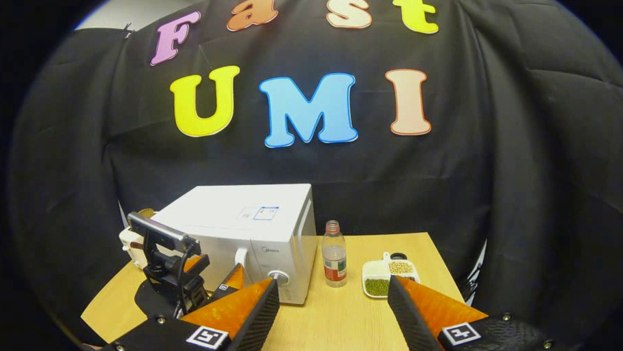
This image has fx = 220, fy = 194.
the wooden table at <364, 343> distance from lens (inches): 12.4
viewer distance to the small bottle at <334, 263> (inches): 18.8
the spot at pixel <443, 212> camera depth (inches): 31.4
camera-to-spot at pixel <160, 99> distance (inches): 30.2
